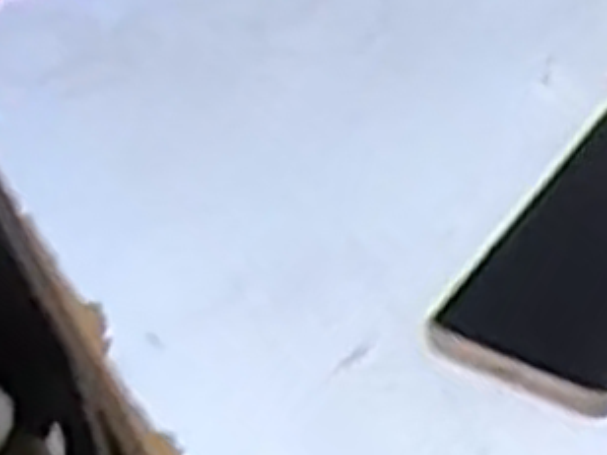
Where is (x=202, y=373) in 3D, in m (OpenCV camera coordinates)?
(-0.038, 0.055, 0.562)

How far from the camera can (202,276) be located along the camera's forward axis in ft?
2.000

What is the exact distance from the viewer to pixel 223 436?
0.532m

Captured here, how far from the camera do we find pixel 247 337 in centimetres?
57.3

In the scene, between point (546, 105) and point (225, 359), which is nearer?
point (225, 359)

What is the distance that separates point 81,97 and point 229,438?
0.221m

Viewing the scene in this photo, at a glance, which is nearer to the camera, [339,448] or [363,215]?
[339,448]

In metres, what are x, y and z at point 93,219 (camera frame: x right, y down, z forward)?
(-0.087, -0.003, 0.627)

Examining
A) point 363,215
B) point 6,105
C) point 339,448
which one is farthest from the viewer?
point 6,105

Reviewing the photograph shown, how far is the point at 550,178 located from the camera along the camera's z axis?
61.0 centimetres

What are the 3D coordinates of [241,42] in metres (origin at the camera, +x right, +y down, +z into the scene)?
(-0.029, -0.086, 0.703)

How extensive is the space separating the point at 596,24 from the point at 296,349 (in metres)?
0.247

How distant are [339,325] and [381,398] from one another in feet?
0.143

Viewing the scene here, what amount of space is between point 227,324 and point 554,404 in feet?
0.442

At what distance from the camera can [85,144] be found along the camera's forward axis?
667 mm

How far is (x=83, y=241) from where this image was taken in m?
0.617

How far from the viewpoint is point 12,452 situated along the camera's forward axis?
4.105 feet

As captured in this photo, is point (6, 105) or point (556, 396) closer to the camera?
point (556, 396)

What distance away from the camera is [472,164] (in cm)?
62.5

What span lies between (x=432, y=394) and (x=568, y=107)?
17.5 cm

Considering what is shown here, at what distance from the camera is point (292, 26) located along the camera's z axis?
28.06 inches

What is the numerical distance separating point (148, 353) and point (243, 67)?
17.0 cm

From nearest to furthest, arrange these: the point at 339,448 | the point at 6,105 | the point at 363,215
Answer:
1. the point at 339,448
2. the point at 363,215
3. the point at 6,105
